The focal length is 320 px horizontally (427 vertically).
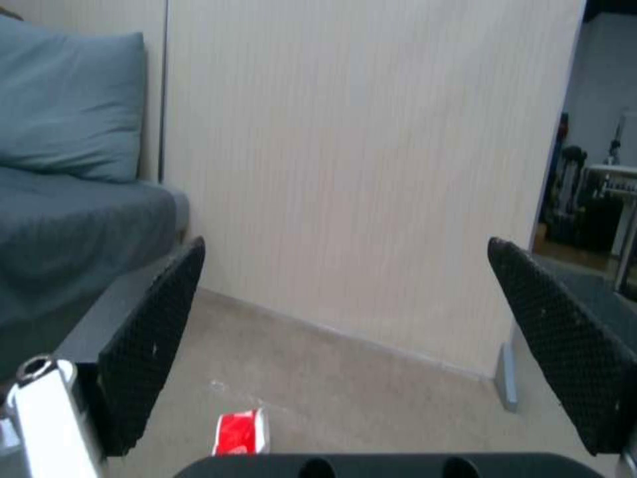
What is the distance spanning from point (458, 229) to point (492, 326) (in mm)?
279

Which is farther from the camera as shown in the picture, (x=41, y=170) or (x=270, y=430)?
(x=41, y=170)

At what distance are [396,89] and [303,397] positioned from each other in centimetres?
75.5

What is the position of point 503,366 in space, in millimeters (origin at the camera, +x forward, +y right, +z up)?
(1047, 599, -310)

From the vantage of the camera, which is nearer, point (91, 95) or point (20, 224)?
point (20, 224)

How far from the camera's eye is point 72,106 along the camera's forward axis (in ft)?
3.535

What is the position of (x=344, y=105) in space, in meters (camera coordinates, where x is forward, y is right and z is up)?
(1.078, 0.082, 0.335)

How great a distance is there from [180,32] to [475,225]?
1141 mm

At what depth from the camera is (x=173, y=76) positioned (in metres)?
1.199

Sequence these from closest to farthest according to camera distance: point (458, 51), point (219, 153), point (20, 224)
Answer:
point (20, 224) < point (458, 51) < point (219, 153)

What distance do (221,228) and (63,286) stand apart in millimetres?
554

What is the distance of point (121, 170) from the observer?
1120 mm

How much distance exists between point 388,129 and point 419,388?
2.054 ft

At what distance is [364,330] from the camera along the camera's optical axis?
1197mm

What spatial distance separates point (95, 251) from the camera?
2.767ft

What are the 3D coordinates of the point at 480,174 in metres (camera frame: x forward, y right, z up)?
(1.020, 0.507, 0.153)

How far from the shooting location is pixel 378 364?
3.537ft

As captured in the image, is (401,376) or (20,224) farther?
(401,376)

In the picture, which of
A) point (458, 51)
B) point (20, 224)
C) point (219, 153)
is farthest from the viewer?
point (219, 153)

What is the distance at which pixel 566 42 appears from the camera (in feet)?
2.981

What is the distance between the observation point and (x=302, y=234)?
3.893 ft

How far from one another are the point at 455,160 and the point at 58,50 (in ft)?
4.454

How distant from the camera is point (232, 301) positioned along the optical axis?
126.2 cm
